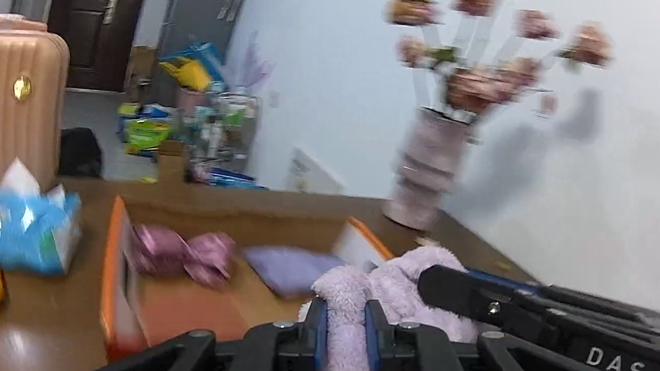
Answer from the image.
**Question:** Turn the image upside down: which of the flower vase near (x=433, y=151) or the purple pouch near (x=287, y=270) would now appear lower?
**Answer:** the flower vase

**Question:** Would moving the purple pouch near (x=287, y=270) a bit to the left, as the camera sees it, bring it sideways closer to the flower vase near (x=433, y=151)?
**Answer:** no

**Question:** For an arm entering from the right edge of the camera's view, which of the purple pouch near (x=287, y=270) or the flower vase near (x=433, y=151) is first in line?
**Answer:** the flower vase

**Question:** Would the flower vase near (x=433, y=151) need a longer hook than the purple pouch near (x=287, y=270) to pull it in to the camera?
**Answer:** yes

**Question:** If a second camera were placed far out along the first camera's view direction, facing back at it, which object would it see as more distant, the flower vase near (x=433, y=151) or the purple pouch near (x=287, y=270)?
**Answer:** the purple pouch

